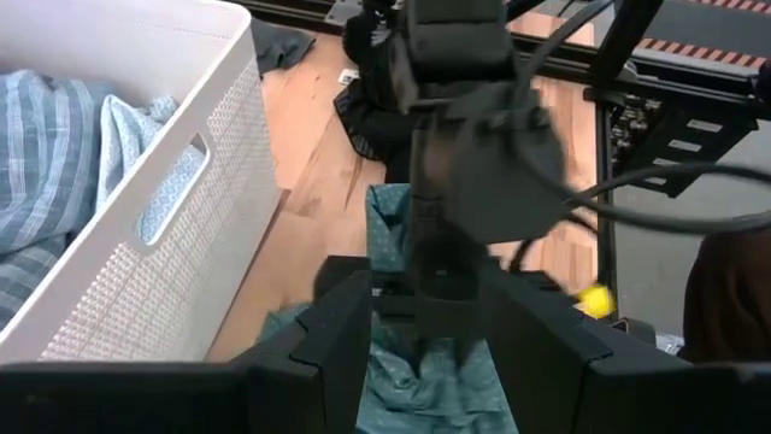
the teal garment at (442, 402) along-axis offset from the jaw tips (cm) ... 14.1
left-right and up-down from the tool axis to the teal garment at (442, 402) (cm) ... right: 3.1 and down: 18.1
